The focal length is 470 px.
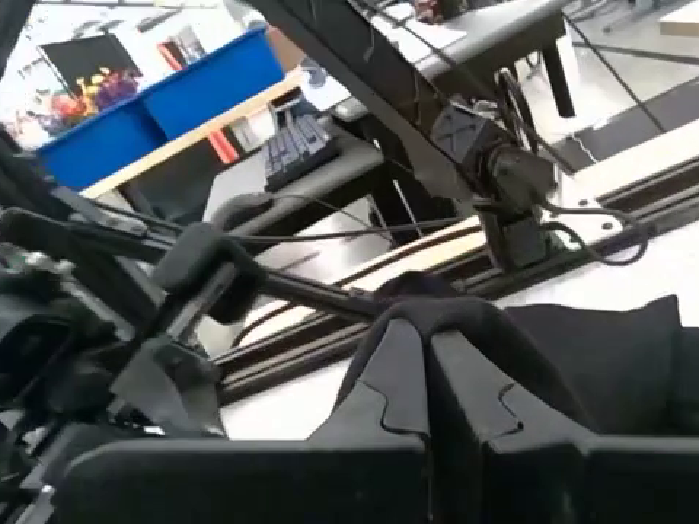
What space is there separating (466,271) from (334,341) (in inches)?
6.14

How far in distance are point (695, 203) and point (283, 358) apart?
435 millimetres

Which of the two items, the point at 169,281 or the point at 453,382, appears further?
the point at 169,281

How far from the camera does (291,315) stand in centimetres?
55.7

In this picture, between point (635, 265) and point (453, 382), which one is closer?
point (453, 382)

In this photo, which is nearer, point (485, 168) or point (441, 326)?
point (441, 326)

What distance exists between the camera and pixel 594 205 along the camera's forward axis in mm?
475

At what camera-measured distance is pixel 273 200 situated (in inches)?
30.92

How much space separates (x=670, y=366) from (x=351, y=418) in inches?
12.54

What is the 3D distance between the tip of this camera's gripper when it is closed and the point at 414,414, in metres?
0.045

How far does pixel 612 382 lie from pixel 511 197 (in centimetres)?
18.0

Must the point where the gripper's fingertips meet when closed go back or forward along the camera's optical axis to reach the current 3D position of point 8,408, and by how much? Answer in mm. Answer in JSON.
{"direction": "forward", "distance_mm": 95}

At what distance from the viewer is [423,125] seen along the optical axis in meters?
0.376

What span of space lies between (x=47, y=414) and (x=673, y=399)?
0.348 m

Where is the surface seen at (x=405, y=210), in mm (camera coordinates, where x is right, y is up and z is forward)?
(94, 86, 782)

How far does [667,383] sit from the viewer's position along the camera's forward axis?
29.1 centimetres

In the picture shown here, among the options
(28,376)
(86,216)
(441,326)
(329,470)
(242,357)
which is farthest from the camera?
(242,357)

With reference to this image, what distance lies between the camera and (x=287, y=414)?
0.456m

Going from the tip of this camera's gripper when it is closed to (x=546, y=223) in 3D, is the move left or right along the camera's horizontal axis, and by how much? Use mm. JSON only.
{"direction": "right", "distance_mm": 176}

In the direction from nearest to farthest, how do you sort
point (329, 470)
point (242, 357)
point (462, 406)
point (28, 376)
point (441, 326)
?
point (329, 470), point (462, 406), point (441, 326), point (28, 376), point (242, 357)

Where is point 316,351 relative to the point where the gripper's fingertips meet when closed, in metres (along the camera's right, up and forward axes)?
(-0.050, -0.074, 0.383)

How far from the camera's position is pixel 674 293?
1.202 feet

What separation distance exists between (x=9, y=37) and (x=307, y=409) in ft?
1.151

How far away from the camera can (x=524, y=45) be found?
793mm

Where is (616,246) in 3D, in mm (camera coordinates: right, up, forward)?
(254, 15, 434)

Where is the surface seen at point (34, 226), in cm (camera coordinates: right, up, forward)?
(-19.2, 2.2, 29.7)

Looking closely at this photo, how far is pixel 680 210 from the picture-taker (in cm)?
42.7
